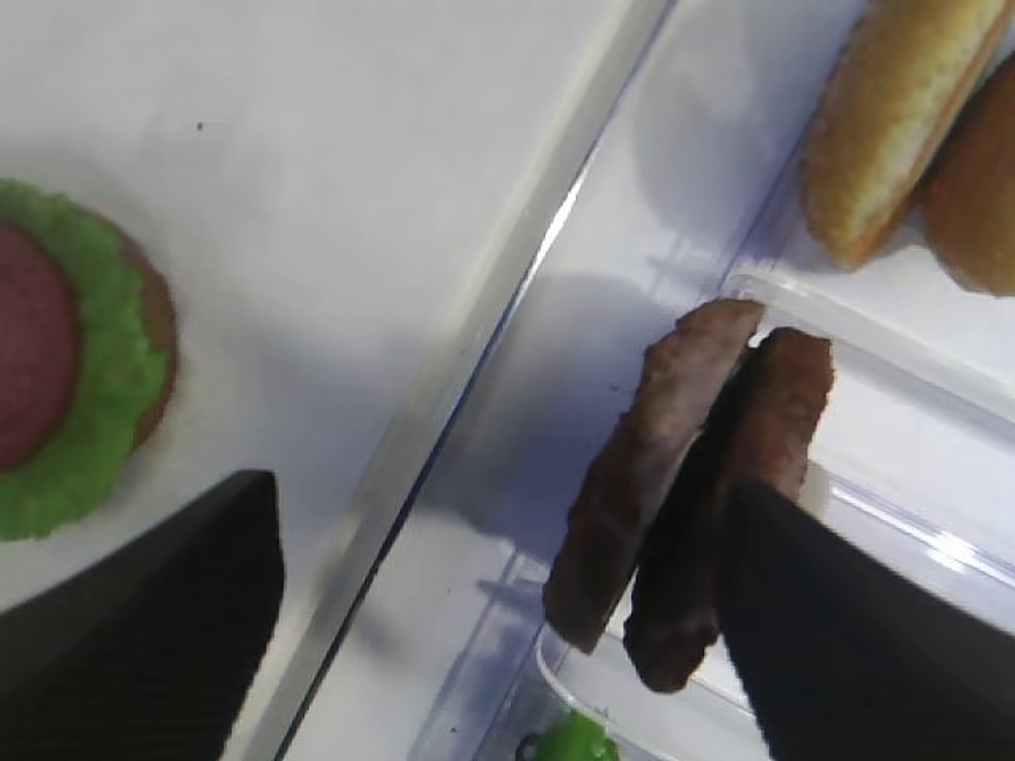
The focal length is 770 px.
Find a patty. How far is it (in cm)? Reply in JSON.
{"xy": [40, 332], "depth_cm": 23.8}
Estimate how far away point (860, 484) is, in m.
0.239
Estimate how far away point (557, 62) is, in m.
0.247
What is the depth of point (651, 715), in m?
0.248
